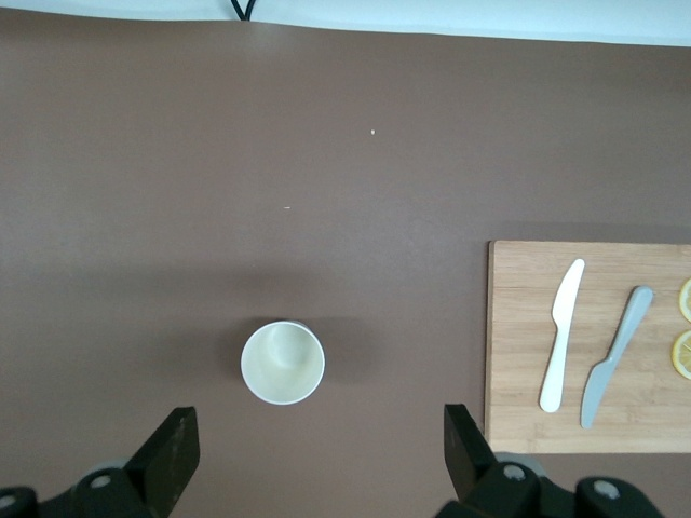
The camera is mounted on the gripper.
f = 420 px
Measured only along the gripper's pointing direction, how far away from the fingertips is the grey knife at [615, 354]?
around 0.289 m
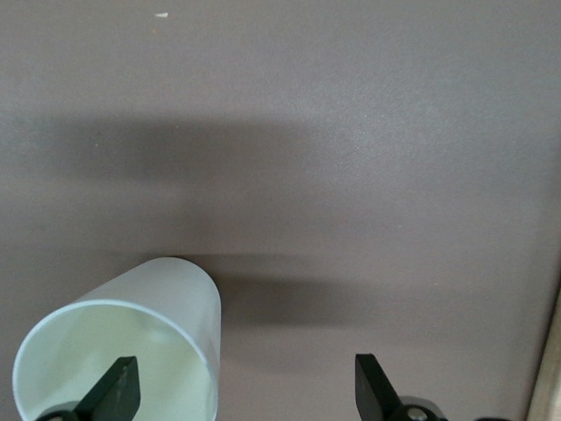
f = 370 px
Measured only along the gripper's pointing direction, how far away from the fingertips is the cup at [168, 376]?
around 0.026 m
